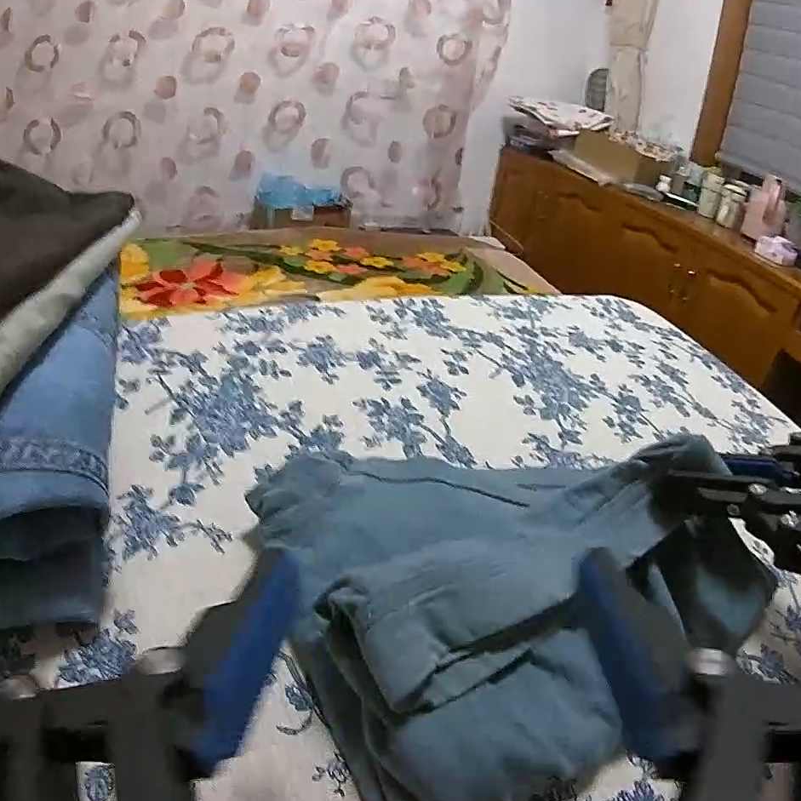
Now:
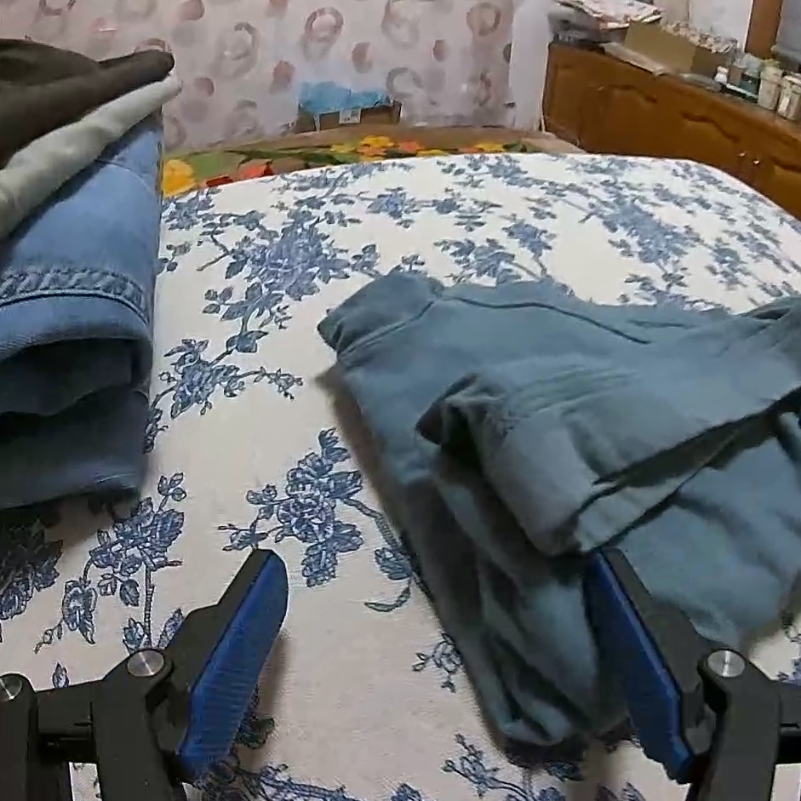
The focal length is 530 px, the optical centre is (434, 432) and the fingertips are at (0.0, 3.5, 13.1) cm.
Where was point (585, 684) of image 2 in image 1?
[442, 797]
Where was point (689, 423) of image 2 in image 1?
[537, 600]
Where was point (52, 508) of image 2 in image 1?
[27, 629]
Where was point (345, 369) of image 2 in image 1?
[265, 538]
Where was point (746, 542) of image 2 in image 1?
[585, 694]
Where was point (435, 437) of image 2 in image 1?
[325, 615]
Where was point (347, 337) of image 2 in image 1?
[268, 510]
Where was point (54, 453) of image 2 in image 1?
[29, 586]
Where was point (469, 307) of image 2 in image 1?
[373, 483]
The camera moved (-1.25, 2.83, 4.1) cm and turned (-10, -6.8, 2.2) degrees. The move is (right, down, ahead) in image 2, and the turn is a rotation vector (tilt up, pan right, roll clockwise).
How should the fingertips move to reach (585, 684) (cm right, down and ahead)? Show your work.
In image 1: (442, 797)
Lens distortion: too large to triangulate
Depth ≈ 10.0 cm
Right of the camera ≈ 3.2 cm
Down from the camera ≈ 5.3 cm
From the fingertips = (right, down, depth) - fingertips = (3.2, 5.3, 10.0) - (0.0, 3.5, 13.1) = (3.2, 1.8, -3.1) cm
Between the fingers? maybe
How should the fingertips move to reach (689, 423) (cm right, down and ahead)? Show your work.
In image 1: (537, 600)
Lens distortion: too large to triangulate
Depth ≈ 11.8 cm
Right of the camera ≈ 6.2 cm
Down from the camera ≈ -0.2 cm
From the fingertips = (right, down, depth) - fingertips = (6.2, -0.2, 11.8) - (0.0, 3.5, 13.1) = (6.2, -3.7, -1.3) cm
Between the fingers? no
